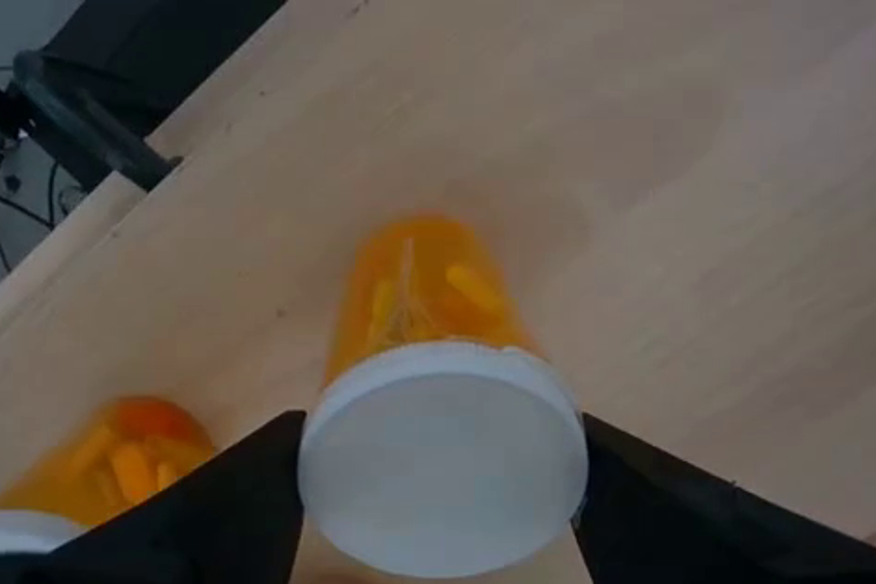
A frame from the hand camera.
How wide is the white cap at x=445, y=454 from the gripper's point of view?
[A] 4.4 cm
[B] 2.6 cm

A

